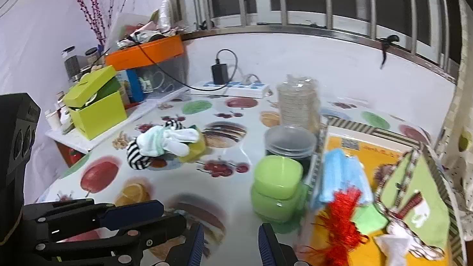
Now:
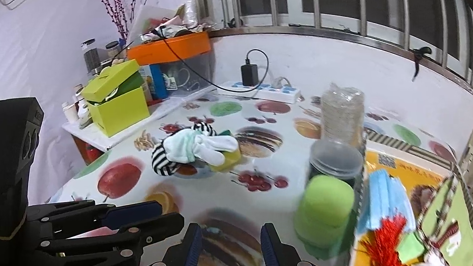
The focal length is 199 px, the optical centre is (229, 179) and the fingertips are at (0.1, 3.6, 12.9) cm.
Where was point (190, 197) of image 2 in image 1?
[160, 186]
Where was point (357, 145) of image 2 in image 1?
[313, 130]
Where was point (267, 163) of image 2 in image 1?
[230, 152]
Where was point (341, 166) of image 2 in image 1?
[293, 146]
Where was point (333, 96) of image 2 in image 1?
[285, 85]
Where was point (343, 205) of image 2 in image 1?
[291, 180]
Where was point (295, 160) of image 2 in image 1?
[256, 147]
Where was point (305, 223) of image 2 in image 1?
[259, 200]
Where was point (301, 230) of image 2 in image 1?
[257, 208]
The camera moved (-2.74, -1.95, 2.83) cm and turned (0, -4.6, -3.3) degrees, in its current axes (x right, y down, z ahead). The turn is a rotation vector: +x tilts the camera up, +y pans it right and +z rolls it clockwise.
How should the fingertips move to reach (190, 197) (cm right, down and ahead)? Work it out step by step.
Match in image 1: (160, 186)
Lens distortion: small
With the camera's turn undone = (160, 186) rotated by (0, 4.6, 3.3) degrees = (177, 182)
Disparity in y = 182 - 197 = -15 px
Pixels from centre = 182 - 179 = 3 px
Depth = (focal length × move down - pixels from centre × move ahead) / disparity = (199 × (-1.95) - 3 × 2.83) / (-15) = (-388.05 - 8.49) / (-15) = -396.54 / (-15) = 26.4 cm
Right of the camera ≈ -5.3 cm
Down from the camera ≈ 2.5 cm
Offset = (right, down, depth) - fingertips = (-5.3, 2.5, 26.4) - (0.1, 3.6, 12.9) = (-5.4, -1.1, 13.5) cm
Is that point where the fingertips would close? no
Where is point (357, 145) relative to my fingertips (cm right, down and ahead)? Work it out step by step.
Match in image 1: (313, 130)
Lens distortion: too large to triangulate
Estimated depth ≈ 24.0 cm
Right of the camera ≈ 18.4 cm
Down from the camera ≈ -4.8 cm
Offset = (right, down, depth) - fingertips = (18.4, -4.8, 24.0) - (0.1, 3.6, 12.9) = (18.3, -8.4, 11.1) cm
Is that point where the fingertips would close? no
